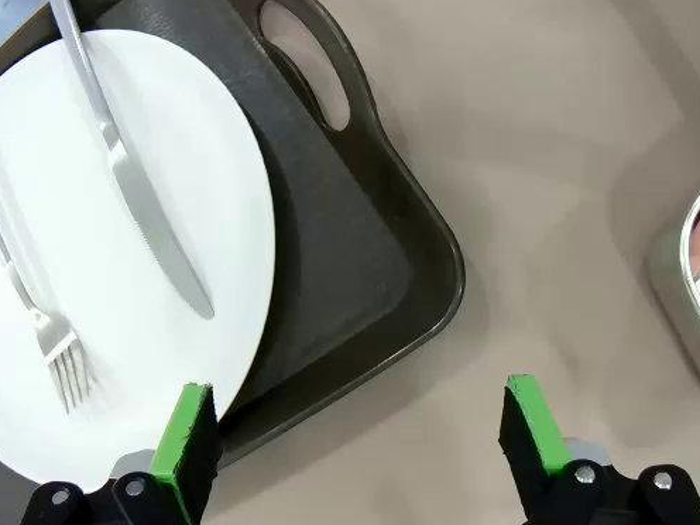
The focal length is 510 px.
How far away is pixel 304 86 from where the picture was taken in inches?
10.05

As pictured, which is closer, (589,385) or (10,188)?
(589,385)

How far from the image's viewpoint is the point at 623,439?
22.2 centimetres

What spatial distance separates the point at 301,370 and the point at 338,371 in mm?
22

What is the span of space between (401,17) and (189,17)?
122mm

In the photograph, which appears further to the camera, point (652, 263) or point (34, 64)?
point (34, 64)

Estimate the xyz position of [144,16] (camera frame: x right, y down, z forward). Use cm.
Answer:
(-12.6, -15.0, 27.1)

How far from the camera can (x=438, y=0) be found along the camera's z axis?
25.3 cm

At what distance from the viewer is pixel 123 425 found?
234mm

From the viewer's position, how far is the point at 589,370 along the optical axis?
0.227m

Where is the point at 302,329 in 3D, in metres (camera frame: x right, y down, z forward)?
(-0.022, 0.032, 0.242)

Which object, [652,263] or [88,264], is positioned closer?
[652,263]

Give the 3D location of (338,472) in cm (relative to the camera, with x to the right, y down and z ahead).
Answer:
(-0.6, 10.3, 23.9)

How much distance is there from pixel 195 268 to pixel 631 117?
23.6cm

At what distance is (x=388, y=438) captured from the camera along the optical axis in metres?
0.237

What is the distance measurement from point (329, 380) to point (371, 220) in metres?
0.077

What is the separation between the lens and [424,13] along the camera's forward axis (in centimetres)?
25.3

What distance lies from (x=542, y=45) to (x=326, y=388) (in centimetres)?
20.6

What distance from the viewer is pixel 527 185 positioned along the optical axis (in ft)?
0.783

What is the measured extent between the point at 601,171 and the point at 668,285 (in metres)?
0.067

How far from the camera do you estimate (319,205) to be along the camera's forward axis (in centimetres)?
24.7
